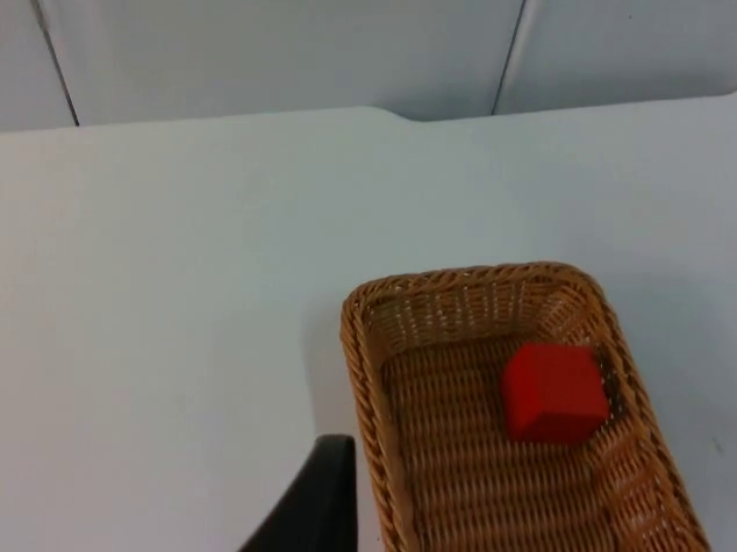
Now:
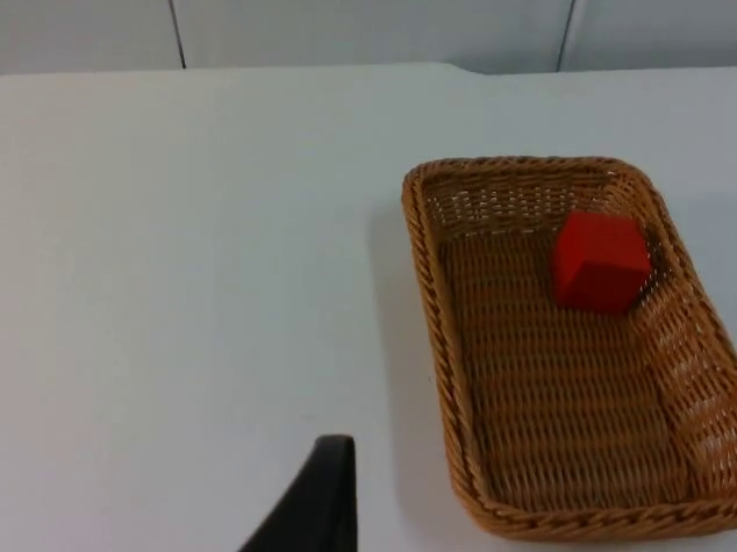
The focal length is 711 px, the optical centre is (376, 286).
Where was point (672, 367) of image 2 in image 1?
[629, 517]
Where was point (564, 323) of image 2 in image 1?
[518, 461]
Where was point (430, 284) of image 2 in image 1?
[377, 456]
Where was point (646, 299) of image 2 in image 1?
[601, 430]
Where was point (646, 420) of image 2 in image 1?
out of view
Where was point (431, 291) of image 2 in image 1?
[379, 466]
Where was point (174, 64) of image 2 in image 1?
[65, 120]
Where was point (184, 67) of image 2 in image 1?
[76, 125]
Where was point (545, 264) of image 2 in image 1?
[495, 383]
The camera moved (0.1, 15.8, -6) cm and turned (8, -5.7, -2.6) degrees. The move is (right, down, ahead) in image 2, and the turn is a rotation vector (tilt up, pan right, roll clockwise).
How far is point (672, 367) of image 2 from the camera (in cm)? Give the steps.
In image 1: (629, 517)
Lens distortion: small
With the camera's turn undone = (629, 517) rotated by (-8, 5.7, 2.6) degrees = (716, 660)
Disparity in y = 660 - 367 = 293 px
Pixels from centre = 660 - 286 = 374 px
Depth = (focal length * move down - pixels from centre * move ahead) / disparity = (711 * 15.8 - 374 * (-6)) / 293 = (11233.8 - (-2244)) / 293 = 13477.8 / 293 = 46.0 cm
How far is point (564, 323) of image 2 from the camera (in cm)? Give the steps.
In image 1: (518, 461)
Lens distortion: small
With the camera's turn undone = (518, 461) rotated by (-8, 5.7, 2.6) degrees = (591, 585)
Disparity in y = 585 - 323 = 262 px
Pixels from centre = 585 - 286 = 299 px
Depth = (focal length * move down - pixels from centre * move ahead) / disparity = (711 * 15.8 - 299 * (-6)) / 262 = (11233.8 - (-1794)) / 262 = 13027.8 / 262 = 49.7 cm
